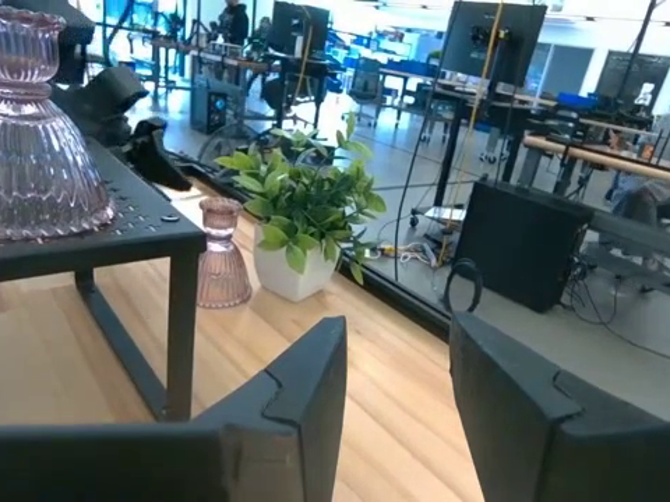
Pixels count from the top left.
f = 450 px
Measure how far the potted plant at (313,200) is from the gripper's fingertips.
=> 0.315 m
